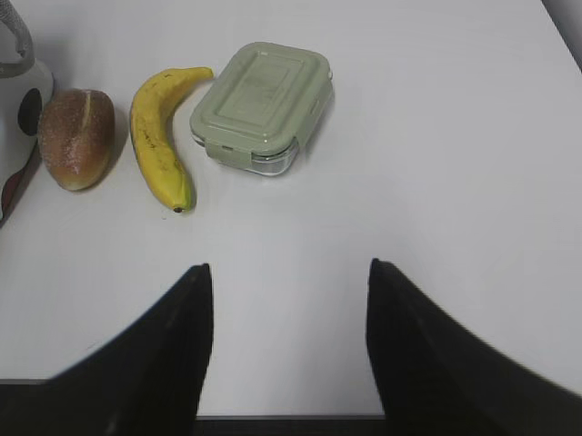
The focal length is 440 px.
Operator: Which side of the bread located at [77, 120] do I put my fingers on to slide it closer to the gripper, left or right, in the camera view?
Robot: left
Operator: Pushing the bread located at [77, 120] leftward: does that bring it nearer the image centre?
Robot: no
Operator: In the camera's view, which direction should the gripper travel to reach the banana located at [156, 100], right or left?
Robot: left
